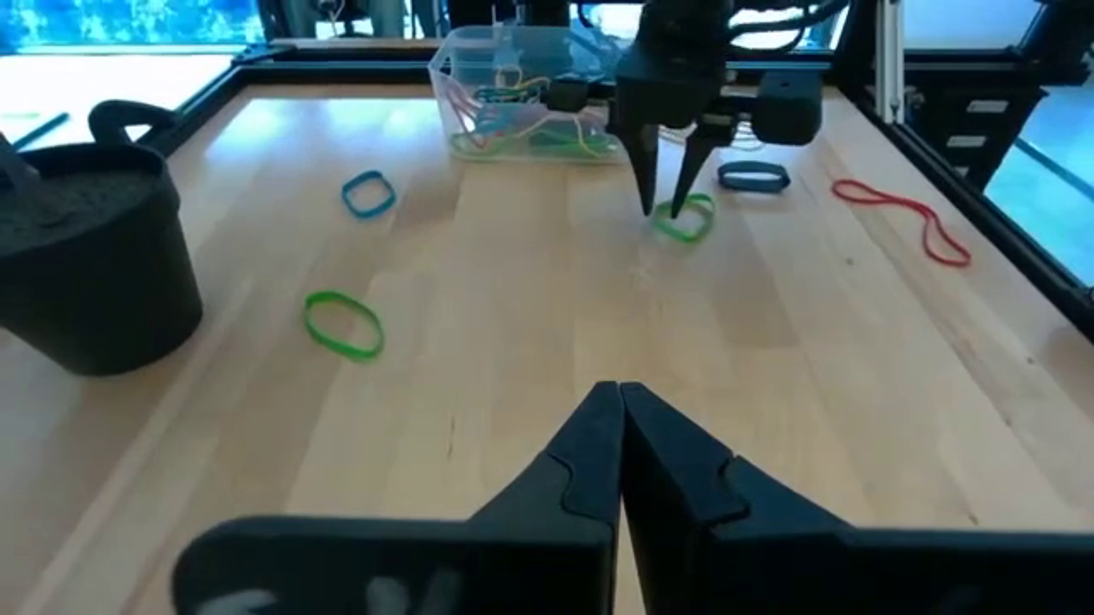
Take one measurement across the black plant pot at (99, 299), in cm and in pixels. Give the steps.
Actual size ≈ 14.1 cm
Edges: (65, 145), (113, 372)
Size in pixels = √((113 − 65)² + (372 − 145)²) = 232 px
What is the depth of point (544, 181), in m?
0.49
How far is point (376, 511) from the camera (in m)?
0.26
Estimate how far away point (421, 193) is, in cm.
47.7
